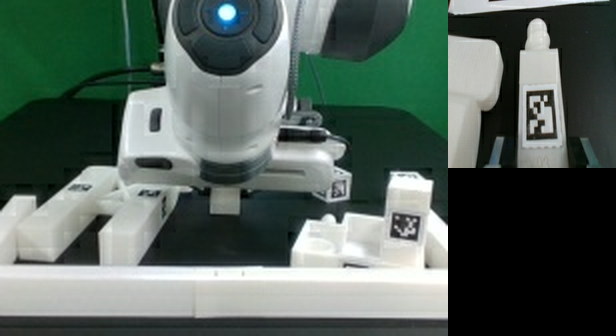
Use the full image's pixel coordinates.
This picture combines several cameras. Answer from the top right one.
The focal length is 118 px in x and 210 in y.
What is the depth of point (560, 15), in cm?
14.8
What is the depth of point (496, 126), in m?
0.11
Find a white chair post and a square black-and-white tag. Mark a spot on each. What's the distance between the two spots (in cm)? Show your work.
White chair post: at (539, 75), depth ≈ 8.0 cm
Square black-and-white tag: at (541, 112), depth ≈ 7.2 cm
Gap in the image plane ≈ 1.3 cm
Depth gap = 8.0 - 7.2 = 0.8 cm
Straight-line distance = sqrt(gap in the image plane^2 + depth gap^2) = sqrt(1.3^2 + 0.8^2) = 1.5 cm
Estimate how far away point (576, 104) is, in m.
0.11
